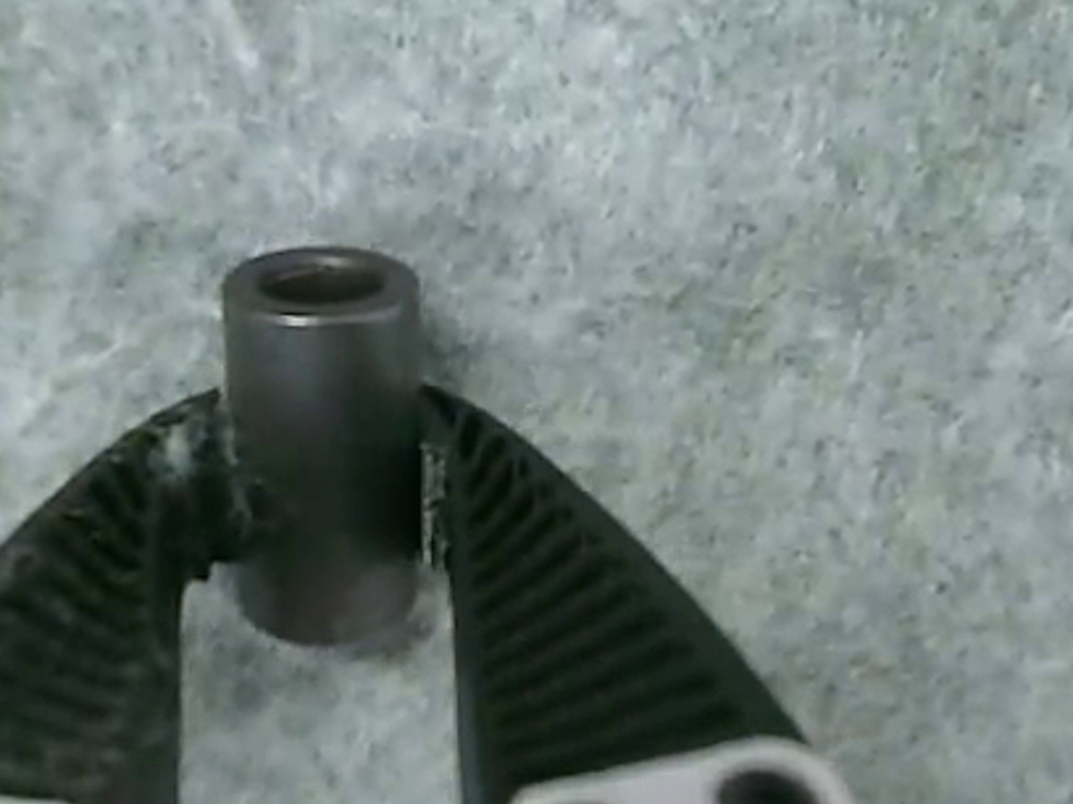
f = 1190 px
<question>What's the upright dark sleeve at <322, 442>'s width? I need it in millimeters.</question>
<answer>Maybe 17 millimeters.</answer>
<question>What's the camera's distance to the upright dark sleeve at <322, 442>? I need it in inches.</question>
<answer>Estimated at 4.3 inches.</answer>
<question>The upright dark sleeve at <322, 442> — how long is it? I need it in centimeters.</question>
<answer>Best guess, 3.9 centimeters.</answer>
